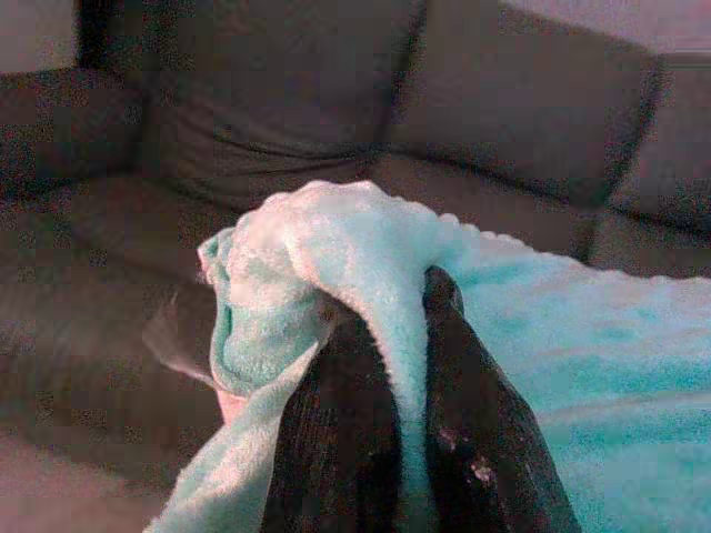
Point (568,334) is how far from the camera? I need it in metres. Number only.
0.113
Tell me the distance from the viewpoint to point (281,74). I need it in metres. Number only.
0.921
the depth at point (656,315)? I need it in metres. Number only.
0.127
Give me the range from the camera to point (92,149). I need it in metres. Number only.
0.900
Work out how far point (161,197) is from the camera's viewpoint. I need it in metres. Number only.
0.927
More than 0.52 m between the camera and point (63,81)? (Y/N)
Y
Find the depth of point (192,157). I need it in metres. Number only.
0.950
